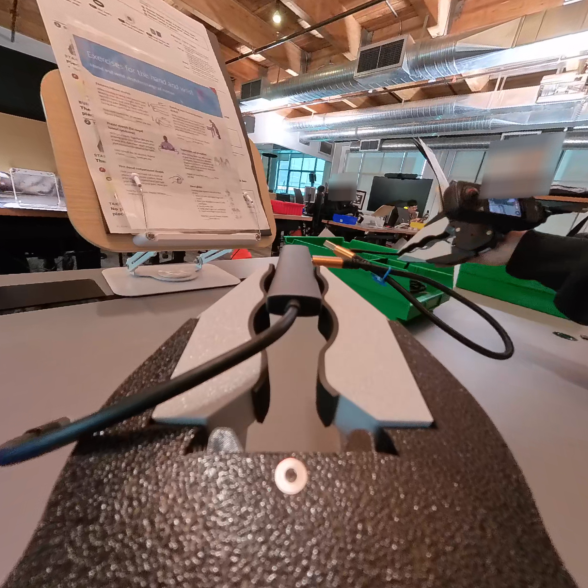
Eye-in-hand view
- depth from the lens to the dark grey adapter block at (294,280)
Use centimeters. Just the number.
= 11.6
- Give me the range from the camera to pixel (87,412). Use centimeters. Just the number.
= 20.4
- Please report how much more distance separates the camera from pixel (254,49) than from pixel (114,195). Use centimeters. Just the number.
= 389.6
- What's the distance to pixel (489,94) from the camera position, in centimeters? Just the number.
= 435.7
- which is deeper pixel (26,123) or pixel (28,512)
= pixel (26,123)
